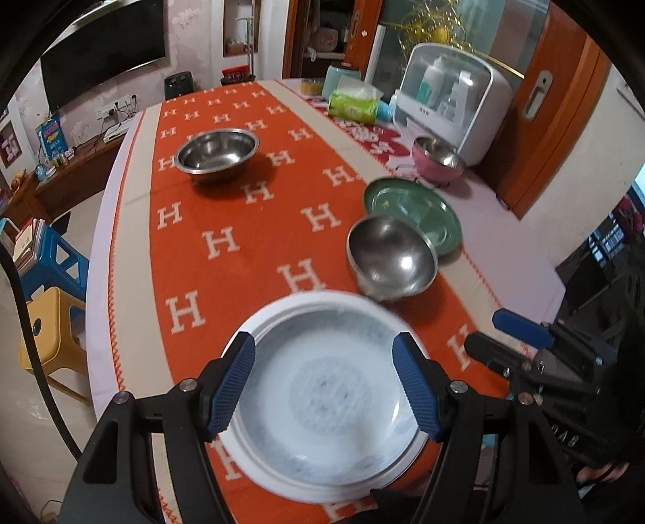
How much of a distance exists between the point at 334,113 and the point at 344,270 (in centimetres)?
48.8

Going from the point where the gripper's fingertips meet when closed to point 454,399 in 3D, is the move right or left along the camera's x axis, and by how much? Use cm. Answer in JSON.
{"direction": "right", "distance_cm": 4.5}

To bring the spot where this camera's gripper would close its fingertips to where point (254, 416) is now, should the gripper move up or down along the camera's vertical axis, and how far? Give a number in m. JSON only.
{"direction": "down", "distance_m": 0.098}

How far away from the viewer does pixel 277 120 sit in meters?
0.525

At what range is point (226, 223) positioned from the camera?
0.331 meters

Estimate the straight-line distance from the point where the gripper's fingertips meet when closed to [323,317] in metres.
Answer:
0.122

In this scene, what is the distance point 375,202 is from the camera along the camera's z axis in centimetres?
37.9

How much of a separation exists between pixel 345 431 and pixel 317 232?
251 mm

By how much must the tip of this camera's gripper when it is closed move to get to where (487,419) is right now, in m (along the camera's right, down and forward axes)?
(0.057, 0.016, -0.071)

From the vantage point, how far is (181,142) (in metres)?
0.445

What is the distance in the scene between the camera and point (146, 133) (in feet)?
1.546

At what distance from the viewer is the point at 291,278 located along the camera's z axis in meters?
0.298

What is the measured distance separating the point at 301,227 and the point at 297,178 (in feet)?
0.376

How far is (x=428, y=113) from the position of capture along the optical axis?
0.450m

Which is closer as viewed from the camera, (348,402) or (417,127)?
(348,402)

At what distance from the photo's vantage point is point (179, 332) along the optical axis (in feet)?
0.792

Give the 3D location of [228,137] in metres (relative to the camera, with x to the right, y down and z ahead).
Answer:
(-0.177, -0.258, 0.398)

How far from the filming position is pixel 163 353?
226 mm

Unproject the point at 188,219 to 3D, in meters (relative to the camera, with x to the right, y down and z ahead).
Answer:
(-0.199, -0.081, 0.328)

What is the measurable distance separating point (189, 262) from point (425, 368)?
0.299 meters

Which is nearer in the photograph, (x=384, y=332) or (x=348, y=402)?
(x=348, y=402)

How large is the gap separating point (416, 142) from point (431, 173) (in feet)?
0.228

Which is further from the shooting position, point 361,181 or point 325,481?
point 361,181

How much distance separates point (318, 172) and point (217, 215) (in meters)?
0.193

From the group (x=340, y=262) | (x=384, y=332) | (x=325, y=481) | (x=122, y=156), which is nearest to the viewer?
(x=325, y=481)

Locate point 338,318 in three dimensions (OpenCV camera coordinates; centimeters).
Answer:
(1.7, 4.7, 25.4)

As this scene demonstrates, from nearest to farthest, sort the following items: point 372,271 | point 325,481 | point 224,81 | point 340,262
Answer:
point 325,481 < point 372,271 < point 340,262 < point 224,81
